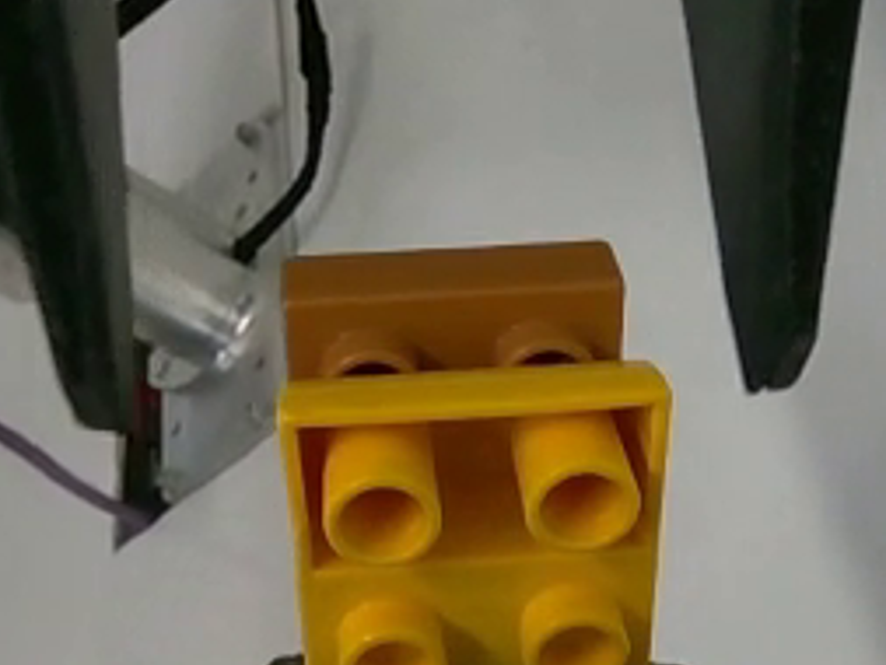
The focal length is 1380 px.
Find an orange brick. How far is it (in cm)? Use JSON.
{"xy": [450, 295], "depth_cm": 12.2}
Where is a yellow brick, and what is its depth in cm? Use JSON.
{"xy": [481, 586], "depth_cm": 11.9}
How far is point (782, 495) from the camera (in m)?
0.40
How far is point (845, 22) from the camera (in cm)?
14.0
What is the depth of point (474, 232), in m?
0.54
